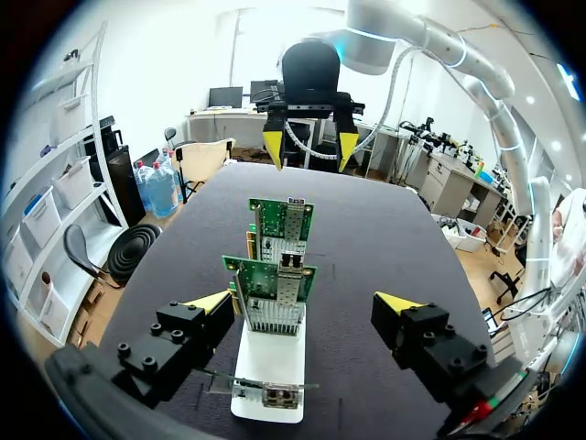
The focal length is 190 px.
If you measured from the camera, would the spot at pixel (401, 137) or the grey metal block at (291, 273) be closer?
=> grey metal block at (291, 273)
Tell me the distance from the camera to the spot at pixel (367, 147). In feet, please. Digits only.
=> 7.8
Along the viewing direction, how far away is the spot at pixel (186, 186) in feet? Digits only.
=> 4.2
Find the distance between the spot at pixel (419, 92) and the camera. In feet, please. Digits only.
=> 6.4
does the spot at pixel (440, 179) sit further than 9.1 ft away from the lens
=> no
What's the distance between the spot at pixel (356, 329) and the grey metal block at (291, 273) in feet? Digits only.
=> 0.6
How far do you reckon the spot at pixel (186, 186) is from the spot at pixel (367, 147) in feet? Digits only.
=> 7.3
How much distance separates the camera from the spot at pixel (188, 216) in feet? Digits only.
=> 1.2
